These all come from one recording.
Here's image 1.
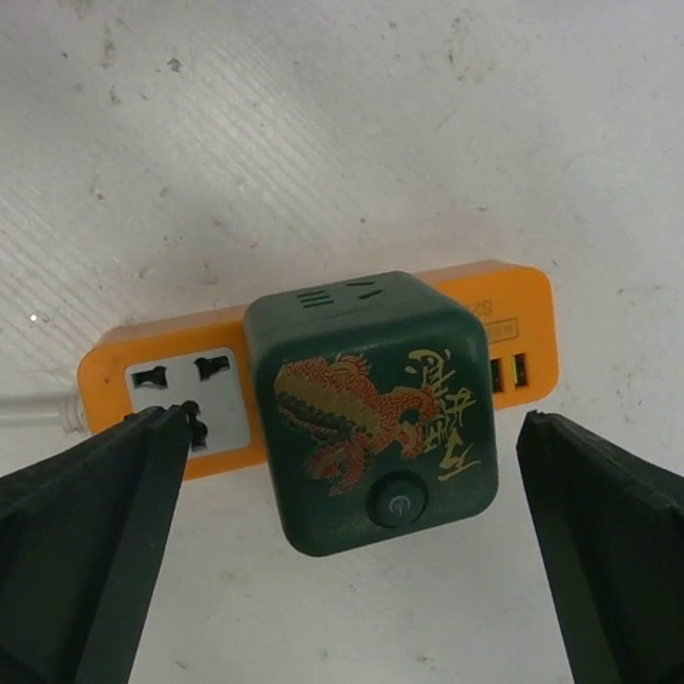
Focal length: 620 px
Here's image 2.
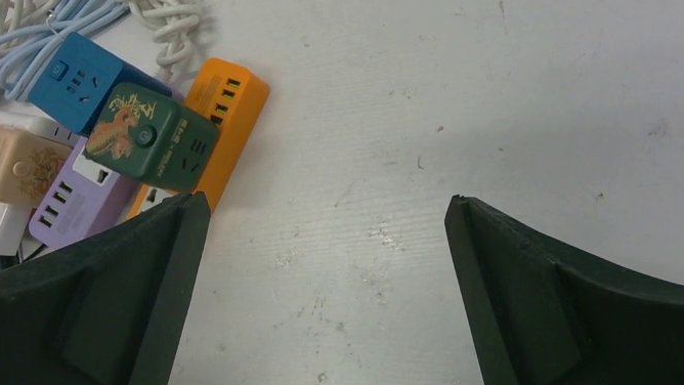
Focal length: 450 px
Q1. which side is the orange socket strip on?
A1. left

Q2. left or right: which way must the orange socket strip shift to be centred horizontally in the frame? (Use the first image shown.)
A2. left

